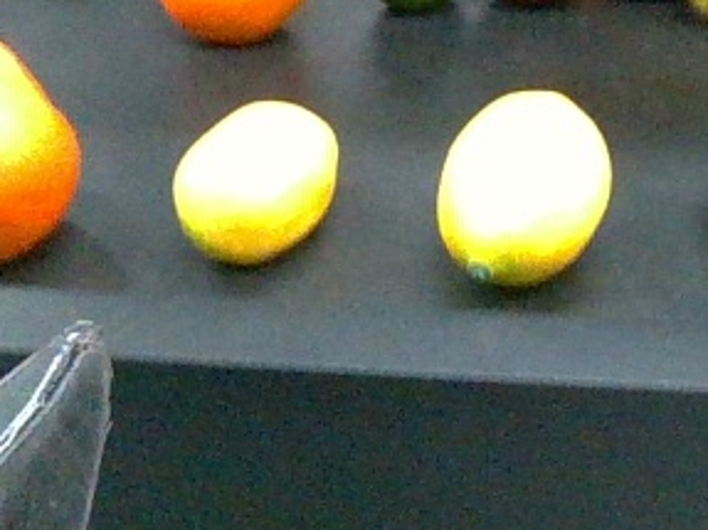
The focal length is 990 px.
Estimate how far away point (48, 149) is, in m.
0.387
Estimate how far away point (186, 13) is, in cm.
58.4
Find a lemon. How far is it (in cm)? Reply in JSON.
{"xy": [524, 186], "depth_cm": 36.9}
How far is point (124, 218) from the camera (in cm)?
43.0
